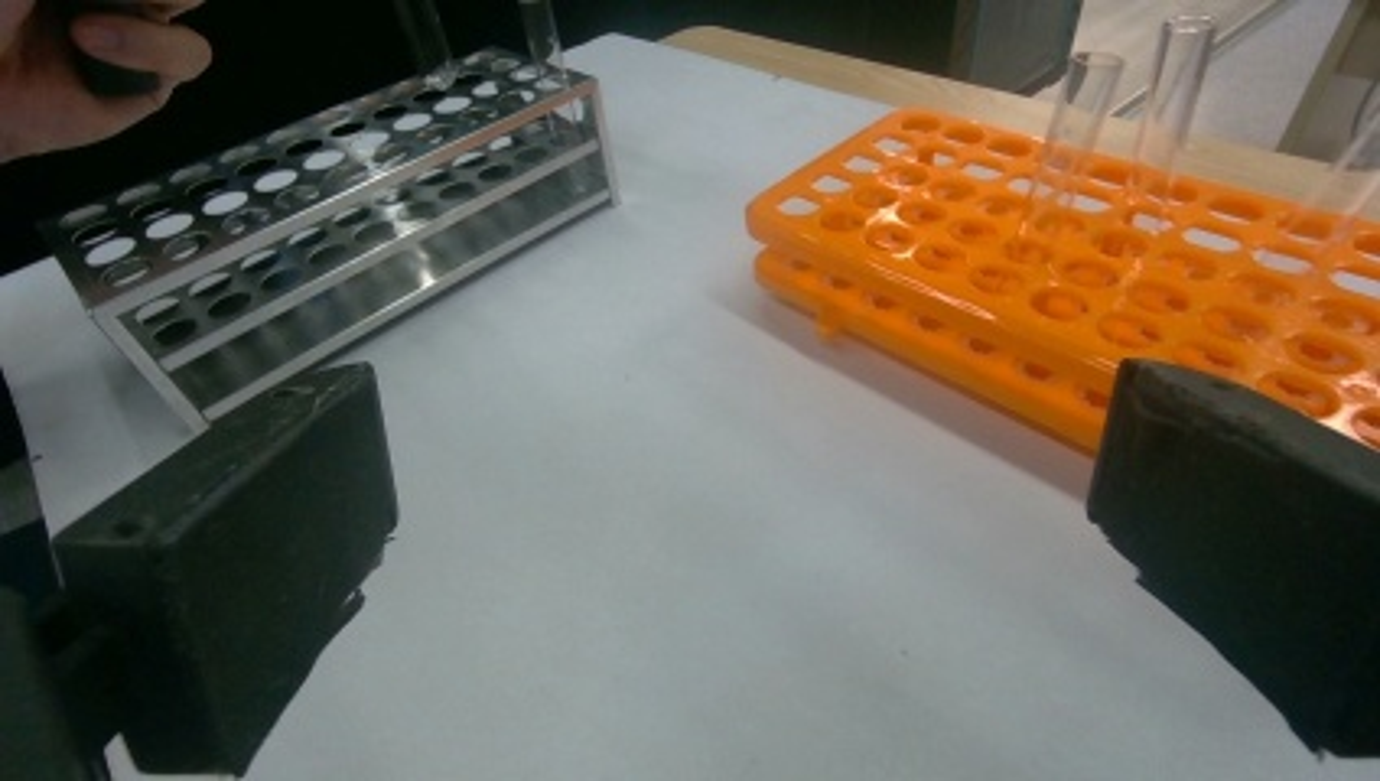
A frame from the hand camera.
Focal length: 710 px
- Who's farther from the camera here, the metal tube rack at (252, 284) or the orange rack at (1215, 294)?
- The metal tube rack.
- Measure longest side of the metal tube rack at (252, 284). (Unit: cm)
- 24 centimetres.
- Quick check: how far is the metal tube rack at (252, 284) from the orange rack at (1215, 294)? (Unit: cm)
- 37 centimetres.
